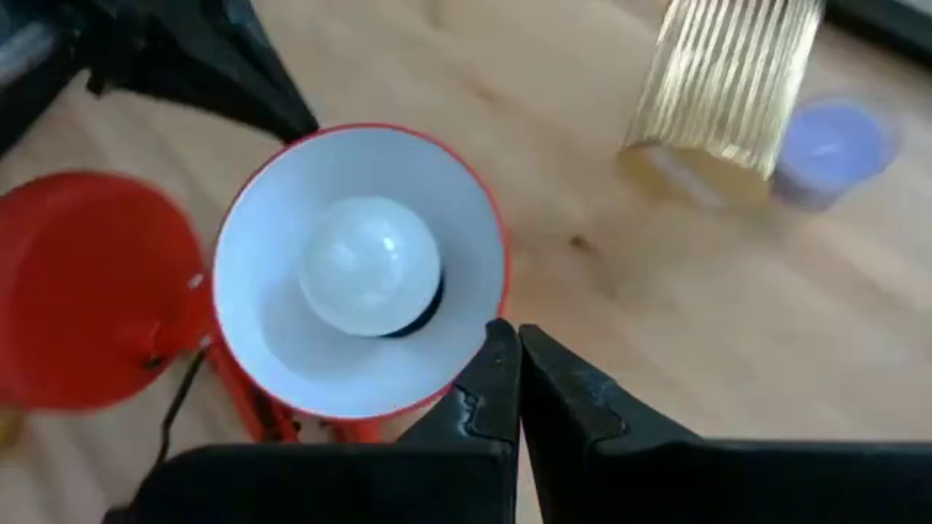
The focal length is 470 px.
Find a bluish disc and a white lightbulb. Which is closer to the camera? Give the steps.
Bluish disc: at (835, 143), depth ≈ 25.3 cm
White lightbulb: at (370, 262), depth ≈ 18.4 cm
Compare the depths: 18.4 < 25.3
Closer to the camera: white lightbulb
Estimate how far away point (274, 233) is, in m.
0.204
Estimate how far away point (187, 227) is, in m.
0.300
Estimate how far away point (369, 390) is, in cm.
18.5
